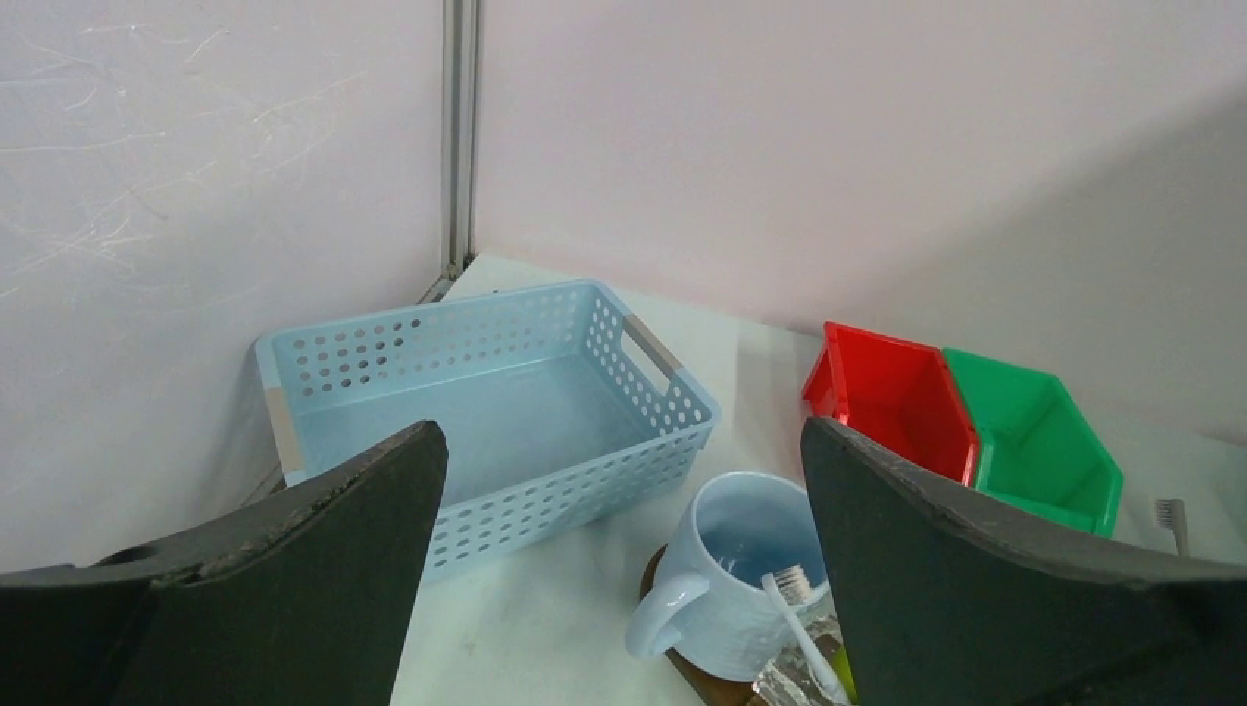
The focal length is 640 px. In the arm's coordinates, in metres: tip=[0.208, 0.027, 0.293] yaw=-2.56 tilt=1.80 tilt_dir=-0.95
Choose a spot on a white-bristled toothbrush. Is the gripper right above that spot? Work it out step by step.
White-bristled toothbrush: at (803, 637)
Going straight down, the gripper lands: below the image
Gap right in the image ≈ 0.108 m
Gap up in the image ≈ 0.045 m
Image right, in the arm's axes = (cos(yaw), sin(yaw)) = (cos(-2.56), sin(-2.56)) = (-0.836, -0.549)
Image up, in the arm's axes = (-sin(yaw), cos(yaw)) = (0.549, -0.836)
Move = gap right × image right + gap up × image up = 0.108 × (-0.836, -0.549) + 0.045 × (0.549, -0.836) = (-0.066, -0.097) m
Goal = tip + move = (0.208, 0.027) + (-0.066, -0.097) = (0.142, -0.070) m
Distance to move = √((-0.066)² + (-0.097)²) = 0.117 m
Lined up (within 0.02 m)? 0.117 ≥ 0.02, so no
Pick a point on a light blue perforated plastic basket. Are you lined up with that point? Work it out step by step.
Light blue perforated plastic basket: at (472, 412)
Going straight down, the gripper lands: below the image
Gap right in the image ≈ -0.090 m
Gap up in the image ≈ 0.311 m
Image right, in the arm's axes = (cos(yaw), sin(yaw)) = (cos(-2.56), sin(-2.56)) = (-0.836, -0.549)
Image up, in the arm's axes = (-sin(yaw), cos(yaw)) = (0.549, -0.836)
Move = gap right × image right + gap up × image up = -0.090 × (-0.836, -0.549) + 0.311 × (0.549, -0.836) = (0.246, -0.211) m
Goal = tip + move = (0.208, 0.027) + (0.246, -0.211) = (0.454, -0.184) m
Distance to move = √(0.246² + (-0.211)²) = 0.324 m
Lined up (within 0.02 m)? 0.324 ≥ 0.02, so no
